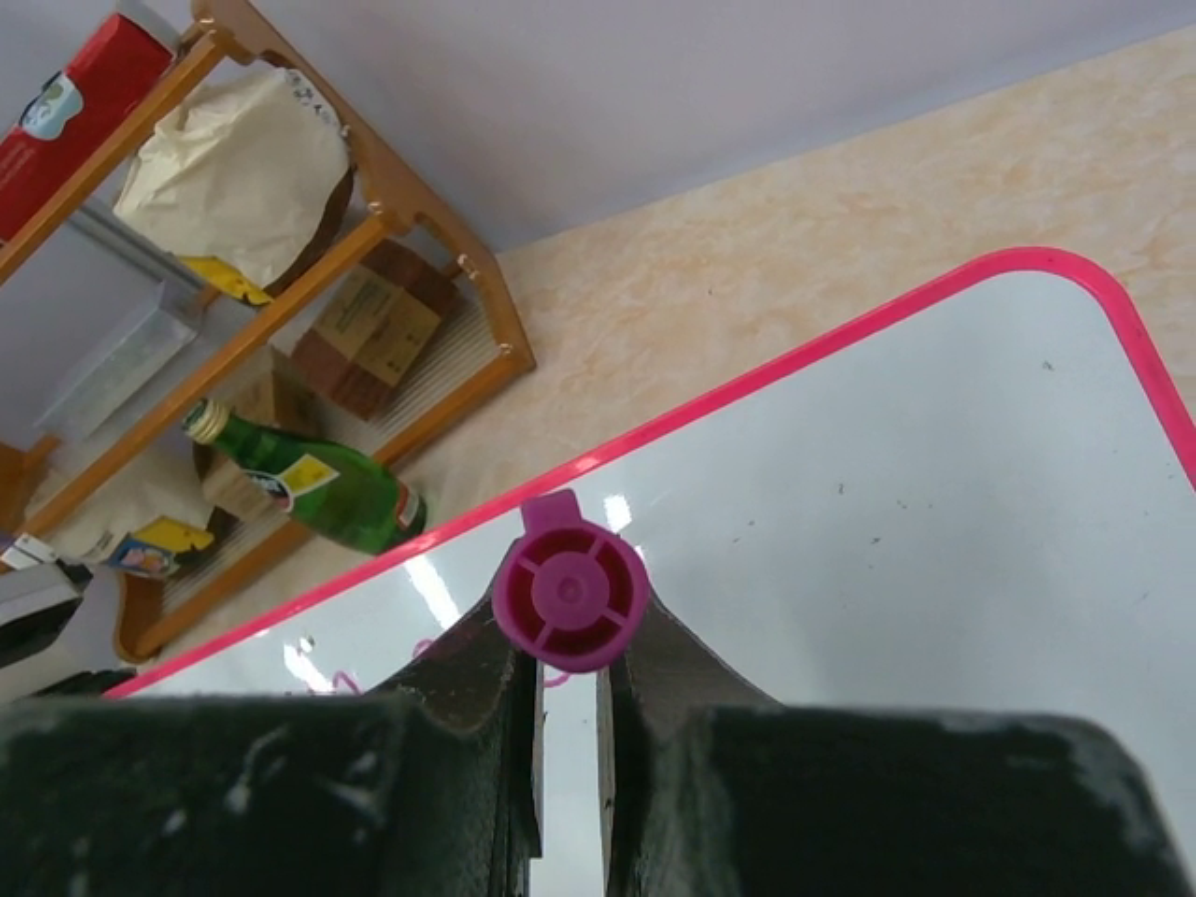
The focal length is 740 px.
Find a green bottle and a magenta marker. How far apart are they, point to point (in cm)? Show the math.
Green bottle: pixel (326, 484), depth ≈ 51.0 cm
Magenta marker: pixel (570, 593), depth ≈ 8.2 cm
Offset in the image plane ≈ 18.7 cm
Depth offset = 51.0 - 8.2 = 42.8 cm
Straight-line distance = sqrt(offset in the image plane^2 + depth offset^2) = sqrt(18.7^2 + 42.8^2) = 46.7 cm
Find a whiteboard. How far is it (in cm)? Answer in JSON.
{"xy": [931, 509], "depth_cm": 19.6}
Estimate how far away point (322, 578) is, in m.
0.62
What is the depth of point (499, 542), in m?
0.24
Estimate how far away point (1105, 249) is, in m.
0.39
